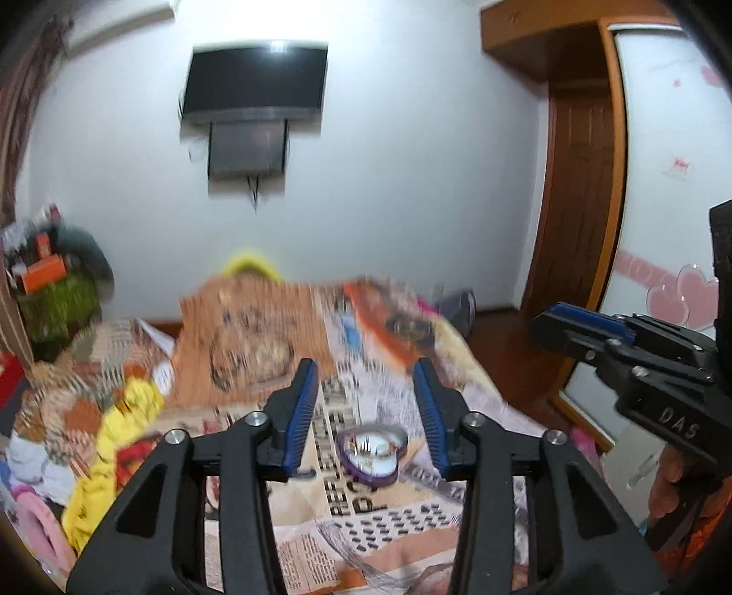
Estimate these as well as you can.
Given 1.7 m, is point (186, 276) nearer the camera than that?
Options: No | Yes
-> Yes
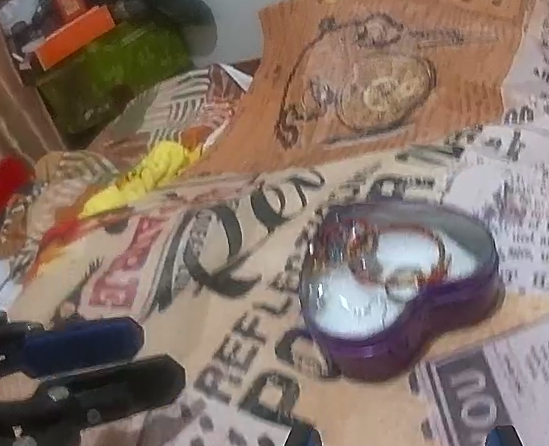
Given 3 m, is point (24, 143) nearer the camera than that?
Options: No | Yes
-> Yes
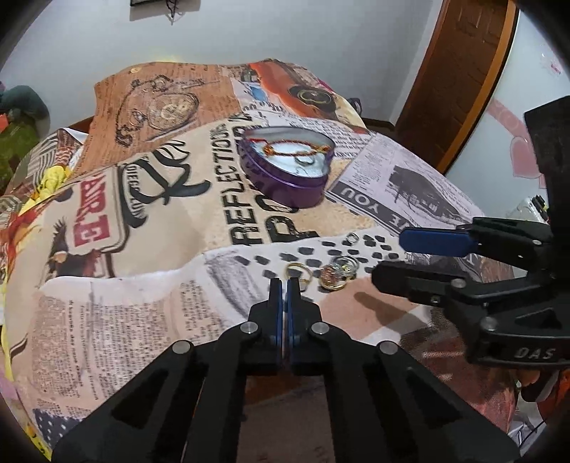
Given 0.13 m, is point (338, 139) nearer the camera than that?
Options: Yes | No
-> No
